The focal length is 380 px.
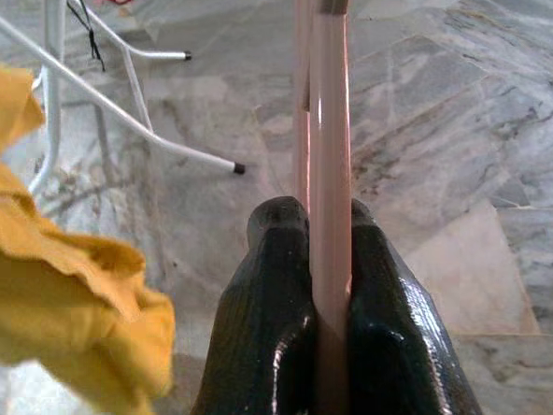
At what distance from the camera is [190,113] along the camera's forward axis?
1132 mm

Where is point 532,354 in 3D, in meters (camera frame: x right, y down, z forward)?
(0.501, 0.287, 0.742)

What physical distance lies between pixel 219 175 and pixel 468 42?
101.0 centimetres

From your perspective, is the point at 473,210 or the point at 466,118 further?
the point at 466,118

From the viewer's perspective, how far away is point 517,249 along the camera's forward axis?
0.867 m

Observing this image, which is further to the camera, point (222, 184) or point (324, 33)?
point (222, 184)

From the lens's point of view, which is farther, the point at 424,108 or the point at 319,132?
the point at 424,108

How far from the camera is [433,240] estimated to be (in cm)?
87.9

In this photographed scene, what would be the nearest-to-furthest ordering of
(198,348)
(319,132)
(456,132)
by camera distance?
(319,132) < (198,348) < (456,132)

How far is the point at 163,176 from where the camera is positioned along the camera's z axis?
39.68 inches

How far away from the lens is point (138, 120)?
1.131 metres

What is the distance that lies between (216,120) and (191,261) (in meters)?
0.448

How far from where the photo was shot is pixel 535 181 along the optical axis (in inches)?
38.22

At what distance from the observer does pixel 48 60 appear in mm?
670

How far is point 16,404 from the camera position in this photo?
0.726 metres

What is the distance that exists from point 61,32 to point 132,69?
363mm

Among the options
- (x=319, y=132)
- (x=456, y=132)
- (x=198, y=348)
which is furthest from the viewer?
(x=456, y=132)

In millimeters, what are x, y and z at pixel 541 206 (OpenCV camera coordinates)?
(655, -4, 930)

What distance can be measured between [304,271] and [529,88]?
4.644ft

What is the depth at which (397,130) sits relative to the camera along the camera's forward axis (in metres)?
1.073

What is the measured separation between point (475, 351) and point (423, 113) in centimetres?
67.1

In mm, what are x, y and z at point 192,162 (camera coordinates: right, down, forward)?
(-227, -123, 1031)

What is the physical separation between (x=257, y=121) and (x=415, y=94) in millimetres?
496
